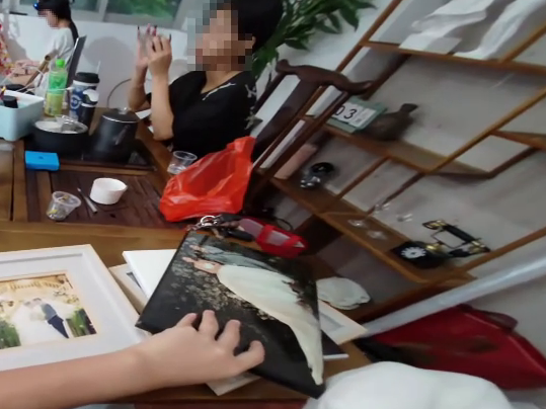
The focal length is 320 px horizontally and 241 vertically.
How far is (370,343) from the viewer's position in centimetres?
182.2

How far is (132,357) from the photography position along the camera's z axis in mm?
271

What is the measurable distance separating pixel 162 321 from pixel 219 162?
566 mm

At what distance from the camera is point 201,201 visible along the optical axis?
0.813 metres

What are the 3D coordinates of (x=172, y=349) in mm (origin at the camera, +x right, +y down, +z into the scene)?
(-61, 172, 301)

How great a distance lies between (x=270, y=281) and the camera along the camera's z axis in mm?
568

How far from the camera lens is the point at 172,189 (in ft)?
2.647

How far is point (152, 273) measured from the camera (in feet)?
1.670

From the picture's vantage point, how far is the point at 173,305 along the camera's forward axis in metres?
0.415

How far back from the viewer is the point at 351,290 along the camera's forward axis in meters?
2.049

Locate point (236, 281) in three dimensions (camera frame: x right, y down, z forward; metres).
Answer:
(-0.026, 0.137, 0.532)

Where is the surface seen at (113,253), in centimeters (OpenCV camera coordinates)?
(-20.8, 9.0, 52.7)

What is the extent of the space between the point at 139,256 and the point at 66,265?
0.431 feet

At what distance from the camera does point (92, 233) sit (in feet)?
1.906

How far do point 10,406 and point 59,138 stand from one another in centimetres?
98.1
